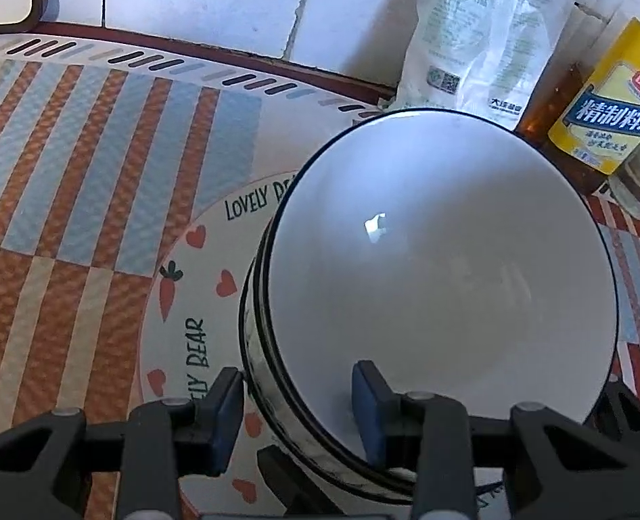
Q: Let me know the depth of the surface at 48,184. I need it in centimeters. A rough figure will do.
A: 27 cm
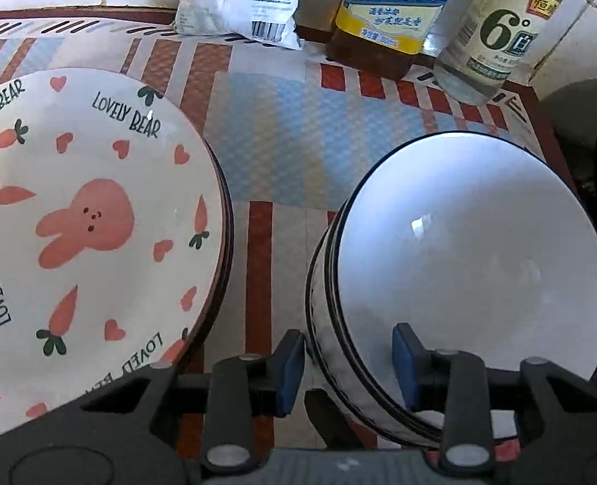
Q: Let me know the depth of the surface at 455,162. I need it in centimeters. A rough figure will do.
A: 15 cm
